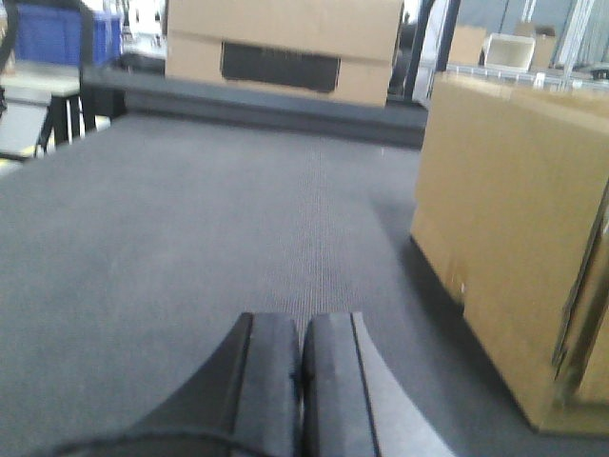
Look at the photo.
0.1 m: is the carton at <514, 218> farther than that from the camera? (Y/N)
Y
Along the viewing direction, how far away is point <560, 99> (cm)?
48.7 cm
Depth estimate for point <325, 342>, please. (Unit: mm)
92 mm
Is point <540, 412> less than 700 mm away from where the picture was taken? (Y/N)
Y
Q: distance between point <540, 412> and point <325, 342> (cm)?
26.6 cm
